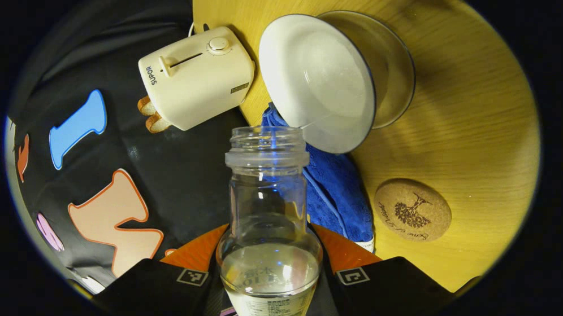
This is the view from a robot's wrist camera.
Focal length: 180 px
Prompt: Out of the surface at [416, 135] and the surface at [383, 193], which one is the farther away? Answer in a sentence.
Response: That would be the surface at [383, 193].

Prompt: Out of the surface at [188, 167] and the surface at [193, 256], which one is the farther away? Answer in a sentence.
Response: That would be the surface at [188, 167].

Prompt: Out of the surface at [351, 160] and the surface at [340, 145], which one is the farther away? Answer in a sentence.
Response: That would be the surface at [351, 160].

